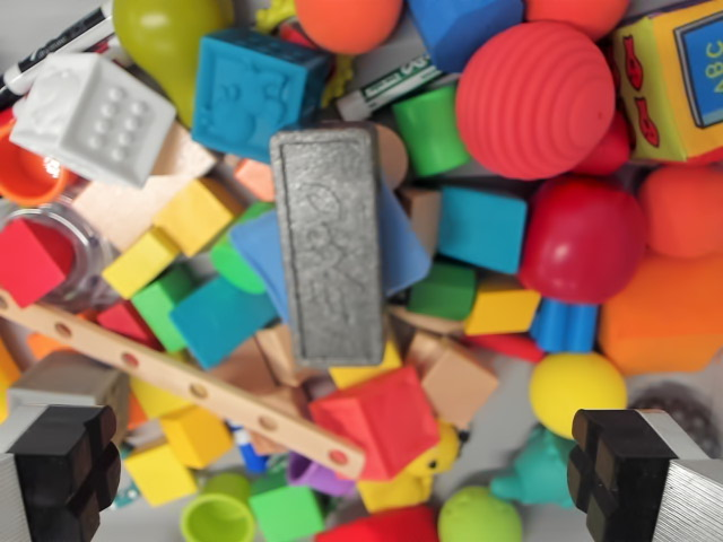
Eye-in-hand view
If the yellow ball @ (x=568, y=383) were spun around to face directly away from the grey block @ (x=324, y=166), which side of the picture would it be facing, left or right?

right

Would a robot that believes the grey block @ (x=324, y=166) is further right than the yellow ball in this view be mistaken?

yes

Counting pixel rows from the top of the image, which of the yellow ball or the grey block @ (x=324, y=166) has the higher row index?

the yellow ball

